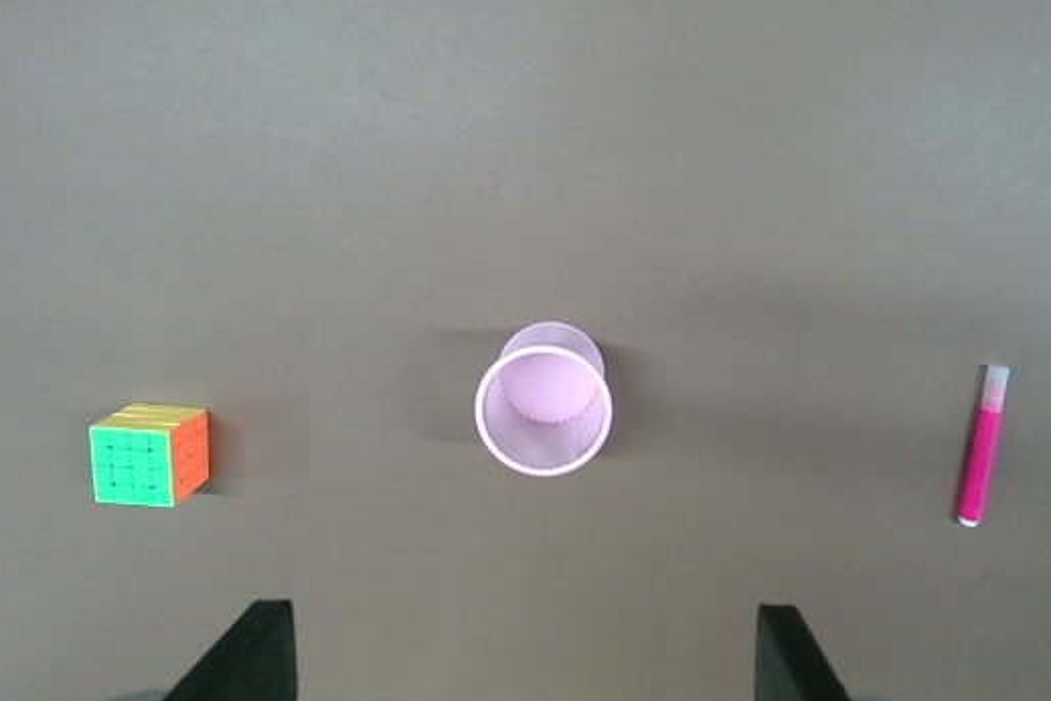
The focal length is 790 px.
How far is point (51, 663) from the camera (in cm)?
68.3
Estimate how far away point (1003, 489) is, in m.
0.63
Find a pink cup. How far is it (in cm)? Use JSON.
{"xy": [545, 402], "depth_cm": 61.2}
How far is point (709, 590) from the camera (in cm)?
65.4
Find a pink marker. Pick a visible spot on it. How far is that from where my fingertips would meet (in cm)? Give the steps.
Where the fingertips would meet: pixel (525, 654), depth ≈ 16.4 cm
Pink marker: pixel (981, 446), depth ≈ 61.5 cm
Forward = object depth - fingertip depth = 61.5 - 16.4 = 45.1 cm
Right of the fingertips ≈ 33.0 cm
Down from the fingertips ≈ 0.8 cm
Straight-line distance = sqrt(forward^2 + right^2 + down^2) = sqrt(45.1^2 + 33.0^2 + 0.8^2) = 55.9 cm
